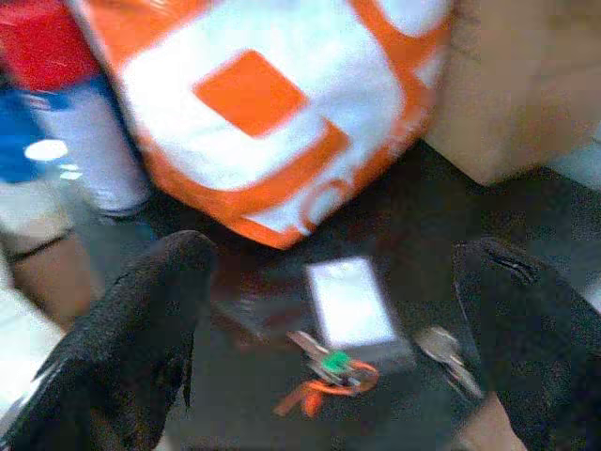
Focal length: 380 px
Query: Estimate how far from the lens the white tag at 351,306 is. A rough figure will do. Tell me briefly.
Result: Roughly 31cm from the viewpoint.
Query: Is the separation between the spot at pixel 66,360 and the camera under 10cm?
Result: Yep.
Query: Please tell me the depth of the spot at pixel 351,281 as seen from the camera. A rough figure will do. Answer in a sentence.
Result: Its depth is about 33cm.
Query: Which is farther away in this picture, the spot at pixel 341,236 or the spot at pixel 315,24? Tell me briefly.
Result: The spot at pixel 341,236.
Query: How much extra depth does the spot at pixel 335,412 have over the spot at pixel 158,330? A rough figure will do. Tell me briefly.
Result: Close to 20cm.
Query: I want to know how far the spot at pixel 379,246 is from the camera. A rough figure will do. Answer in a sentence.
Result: It's roughly 36cm from the lens.
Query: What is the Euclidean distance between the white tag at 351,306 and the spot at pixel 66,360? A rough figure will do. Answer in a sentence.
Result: That's roughly 27cm.
